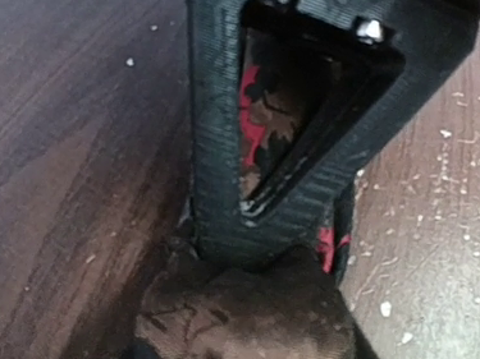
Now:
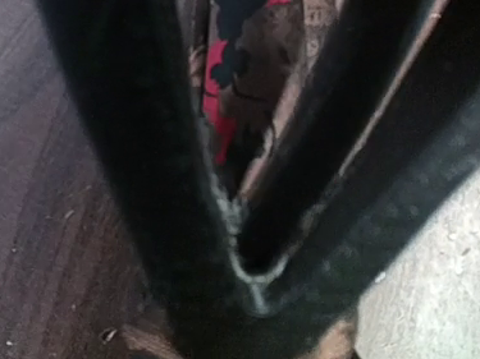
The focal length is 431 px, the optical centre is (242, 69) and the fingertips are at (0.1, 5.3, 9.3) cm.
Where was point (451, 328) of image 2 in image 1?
out of view
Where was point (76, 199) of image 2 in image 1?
[99, 245]
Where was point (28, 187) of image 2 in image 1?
[50, 227]
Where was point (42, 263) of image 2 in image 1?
[57, 306]
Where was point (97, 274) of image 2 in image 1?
[116, 321]
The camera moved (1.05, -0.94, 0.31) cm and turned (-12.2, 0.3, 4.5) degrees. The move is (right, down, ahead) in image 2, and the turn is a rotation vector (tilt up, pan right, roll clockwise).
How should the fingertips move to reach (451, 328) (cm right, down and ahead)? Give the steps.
Match in image 1: out of view, so can't triangulate
Estimated depth ≈ 9.1 cm
Right of the camera ≈ 5.6 cm
Down from the camera ≈ 6.9 cm
From the fingertips = (right, down, depth) - fingertips = (5.6, 6.9, 9.1) - (0.1, 5.3, 9.3) = (5.5, 1.6, -0.2) cm
Between the fingers? no
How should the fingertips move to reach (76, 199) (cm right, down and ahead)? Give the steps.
Match in image 1: (99, 245)
Lens distortion: too large to triangulate
Estimated depth ≈ 11.3 cm
Right of the camera ≈ -4.7 cm
Down from the camera ≈ 3.7 cm
From the fingertips = (right, down, depth) - fingertips = (-4.7, 3.7, 11.3) - (0.1, 5.3, 9.3) = (-4.8, -1.6, 2.0) cm
Between the fingers? no
